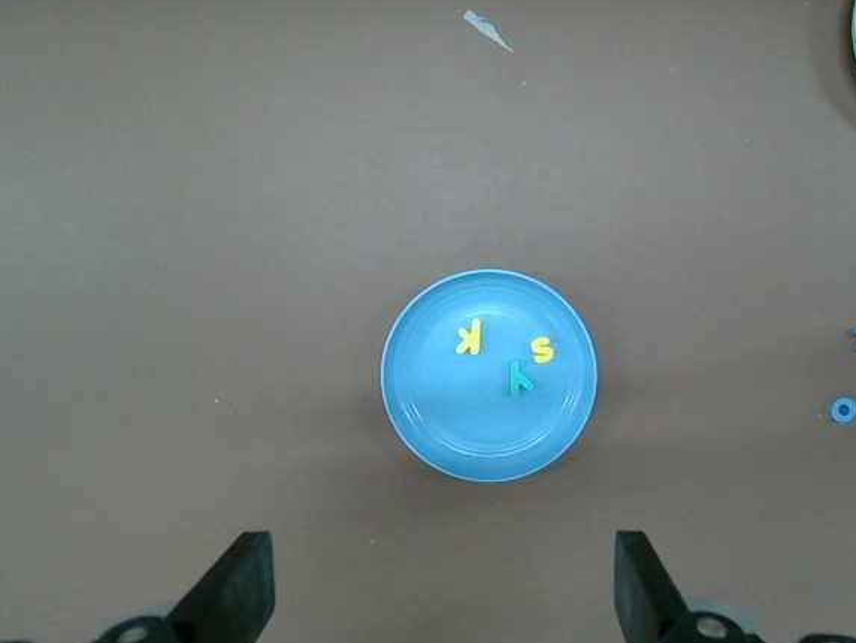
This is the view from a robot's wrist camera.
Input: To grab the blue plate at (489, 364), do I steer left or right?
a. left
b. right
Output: b. right
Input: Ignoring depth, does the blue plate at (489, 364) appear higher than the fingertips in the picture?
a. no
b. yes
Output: b. yes
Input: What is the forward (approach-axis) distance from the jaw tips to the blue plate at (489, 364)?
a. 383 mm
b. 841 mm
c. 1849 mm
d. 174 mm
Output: a. 383 mm
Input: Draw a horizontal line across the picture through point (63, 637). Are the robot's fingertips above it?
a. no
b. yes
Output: b. yes
